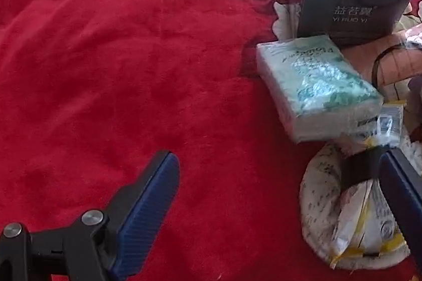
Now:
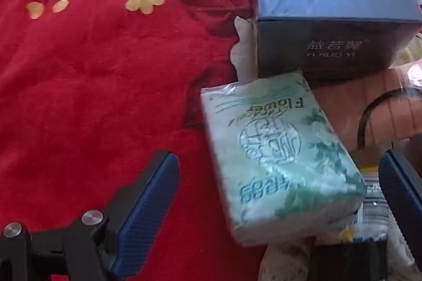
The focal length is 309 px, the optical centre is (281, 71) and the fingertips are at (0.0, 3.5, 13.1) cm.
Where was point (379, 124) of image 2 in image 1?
[387, 69]
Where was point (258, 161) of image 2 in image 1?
[308, 77]
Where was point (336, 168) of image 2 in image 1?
[360, 85]
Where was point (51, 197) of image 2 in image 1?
[120, 134]
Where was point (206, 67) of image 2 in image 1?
[256, 34]
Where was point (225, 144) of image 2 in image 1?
[282, 71]
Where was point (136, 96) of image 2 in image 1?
[202, 52]
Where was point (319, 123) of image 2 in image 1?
[345, 62]
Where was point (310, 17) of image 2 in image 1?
out of view
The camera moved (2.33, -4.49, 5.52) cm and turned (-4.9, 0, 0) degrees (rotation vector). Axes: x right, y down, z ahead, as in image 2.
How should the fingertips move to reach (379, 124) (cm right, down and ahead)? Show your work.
In image 1: (387, 69)
Lens distortion: small
With the camera's turn undone = (387, 69) rotated by (4.9, 0, 0) degrees = (387, 42)
Disparity in y = 42 - 124 = -82 px
Pixels from centre = 42 - 71 = -29 px
Depth = (focal length * move down - pixels from centre * move ahead) / disparity = (309 * (-4.49) - (-29) * 5.52) / (-82) = (-1387.41 - (-160.08)) / (-82) = -1227.33 / (-82) = 15.0 cm
Right of the camera ~ 5.0 cm
Down from the camera ~ 2.7 cm
From the fingertips = (right, down, depth) - fingertips = (5.0, 2.7, 15.0) - (0.0, 3.5, 13.1) = (5.0, -0.8, 1.9) cm
Between the fingers? no
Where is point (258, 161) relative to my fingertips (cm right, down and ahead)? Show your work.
In image 1: (308, 77)
Lens distortion: small
With the camera's turn undone = (308, 77) rotated by (4.9, 0, 0) degrees = (308, 51)
Disparity in y = 51 - 161 = -110 px
Pixels from centre = 51 - 71 = -20 px
Depth = (focal length * move down - pixels from centre * move ahead) / disparity = (309 * (-4.49) - (-20) * 5.52) / (-110) = (-1387.41 - (-110.4)) / (-110) = -1277.01 / (-110) = 11.6 cm
Right of the camera = (x - centre x) * depth / focal length = (258 - 281) * 11.6 / 309 = -0.9 cm
Down from the camera = (y - centre y) * depth / focal length = (161 - 71) * 11.6 / 309 = 3.4 cm
From the fingertips = (right, down, depth) - fingertips = (-0.9, 3.4, 11.6) - (0.0, 3.5, 13.1) = (-0.9, -0.1, -1.5) cm
Between the fingers? yes
